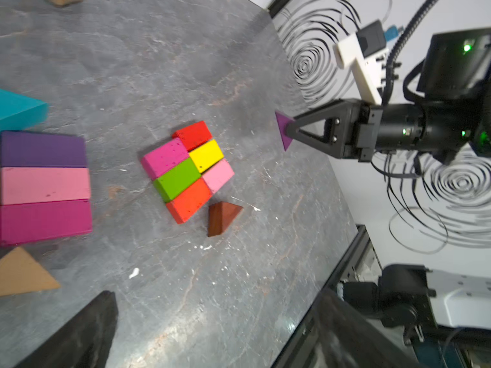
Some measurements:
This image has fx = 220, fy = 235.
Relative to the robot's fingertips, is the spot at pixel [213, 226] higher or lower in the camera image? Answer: The spot at pixel [213, 226] is higher in the camera image.
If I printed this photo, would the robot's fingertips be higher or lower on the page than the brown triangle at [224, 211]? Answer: In the photo, the robot's fingertips appear lower than the brown triangle at [224, 211].
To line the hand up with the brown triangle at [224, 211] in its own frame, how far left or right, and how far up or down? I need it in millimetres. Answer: It's 13 mm to the right and 78 mm down.
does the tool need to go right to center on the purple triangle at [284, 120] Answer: yes
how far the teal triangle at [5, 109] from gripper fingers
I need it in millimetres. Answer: Looks like 206 mm.
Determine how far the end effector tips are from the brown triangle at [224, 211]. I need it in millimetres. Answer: 189 mm away.
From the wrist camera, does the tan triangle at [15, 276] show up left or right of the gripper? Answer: Should be left.
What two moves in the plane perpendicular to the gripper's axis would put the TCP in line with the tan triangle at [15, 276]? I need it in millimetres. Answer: The sideways and vertical offset from the gripper's axis to the tan triangle at [15, 276] is 135 mm to the left and 34 mm down.
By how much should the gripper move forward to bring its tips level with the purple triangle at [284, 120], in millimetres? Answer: That'd be 246 mm.
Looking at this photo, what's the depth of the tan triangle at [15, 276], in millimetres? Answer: About 147 mm.
